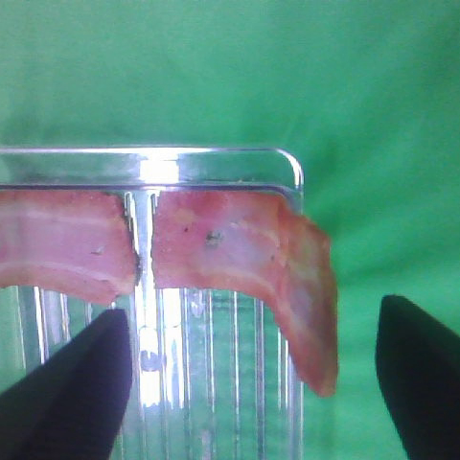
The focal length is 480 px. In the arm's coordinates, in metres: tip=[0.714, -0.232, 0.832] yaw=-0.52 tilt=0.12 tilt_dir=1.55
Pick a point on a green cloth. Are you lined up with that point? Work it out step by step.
Green cloth: at (409, 105)
Going straight down, the gripper lands at: (251, 240)
Error right in the picture ~ 0.061 m
Error up in the picture ~ 0.055 m
Picture right, in the arm's axes = (cos(yaw), sin(yaw)) = (cos(-0.52), sin(-0.52)) = (0.868, -0.497)
Picture up, in the arm's axes = (-sin(yaw), cos(yaw)) = (0.497, 0.868)
Move = error right * picture right + error up * picture up = 0.061 * (0.868, -0.497) + 0.055 * (0.497, 0.868) = (0.080, 0.017) m
Goal = tip + move = (0.714, -0.232) + (0.080, 0.017) = (0.794, -0.215) m
Length of the move = sqrt(0.080**2 + 0.017**2) = 0.082 m
Lined up (within 0.02 m)? 0.082 >= 0.02, so no
